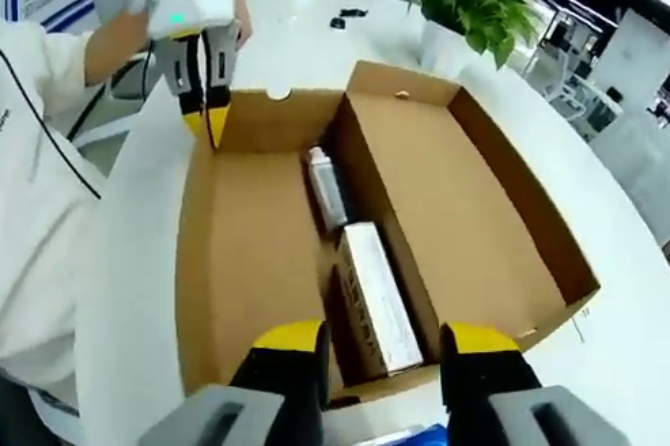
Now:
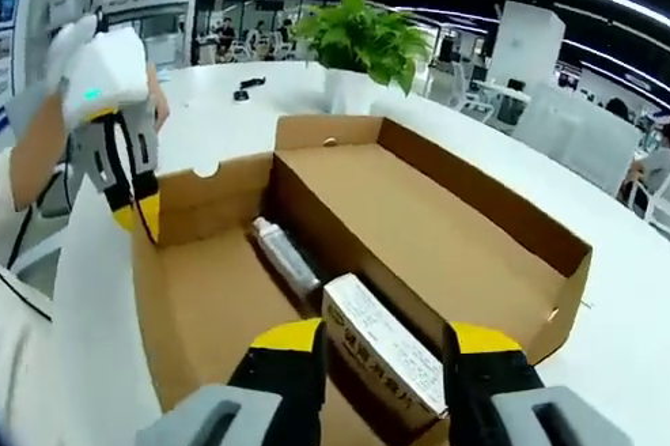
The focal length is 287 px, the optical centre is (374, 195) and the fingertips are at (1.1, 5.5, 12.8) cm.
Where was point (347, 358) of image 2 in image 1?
[344, 294]
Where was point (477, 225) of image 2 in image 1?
[506, 217]
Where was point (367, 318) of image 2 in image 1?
[369, 266]
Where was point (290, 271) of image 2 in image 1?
[325, 202]
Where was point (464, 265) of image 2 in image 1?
[472, 253]
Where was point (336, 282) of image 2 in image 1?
[357, 225]
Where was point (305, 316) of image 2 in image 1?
[325, 246]
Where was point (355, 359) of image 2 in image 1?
[349, 297]
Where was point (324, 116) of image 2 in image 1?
[404, 68]
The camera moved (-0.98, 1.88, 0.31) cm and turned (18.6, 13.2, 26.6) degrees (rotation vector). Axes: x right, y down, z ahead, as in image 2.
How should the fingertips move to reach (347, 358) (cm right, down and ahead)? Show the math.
Match in image 1: (344, 294)
Lens distortion: too large to triangulate
Estimated depth ≈ 19.4 cm
Right of the camera ≈ -2.1 cm
Down from the camera ≈ 12.5 cm
Offset = (right, down, depth) − fingertips = (-2.1, 12.5, 19.4) − (1.1, 5.5, 12.8) = (-3.2, 7.0, 6.6) cm
Would the fingertips close on that exact spot? no
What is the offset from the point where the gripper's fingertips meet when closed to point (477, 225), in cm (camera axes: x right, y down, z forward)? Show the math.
Match in image 1: (506, 217)
Lens distortion: too large to triangulate
Estimated depth ≈ 25.1 cm
Right of the camera ≈ 9.5 cm
Down from the camera ≈ 2.7 cm
Offset = (right, down, depth) − fingertips = (9.5, 2.7, 25.1) − (1.1, 5.5, 12.8) = (8.4, -2.8, 12.3) cm
Would the fingertips close on that exact spot? no
